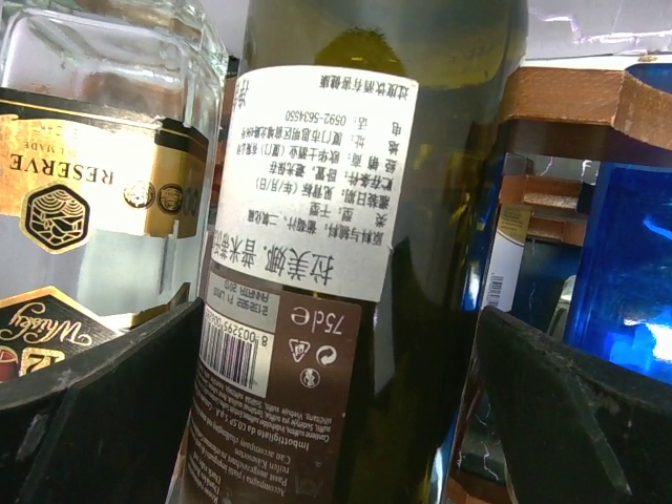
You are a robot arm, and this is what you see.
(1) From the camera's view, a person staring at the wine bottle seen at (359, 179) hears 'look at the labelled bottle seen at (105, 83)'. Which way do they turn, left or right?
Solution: left
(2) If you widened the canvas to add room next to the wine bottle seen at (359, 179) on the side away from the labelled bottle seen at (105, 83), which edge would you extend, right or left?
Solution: right
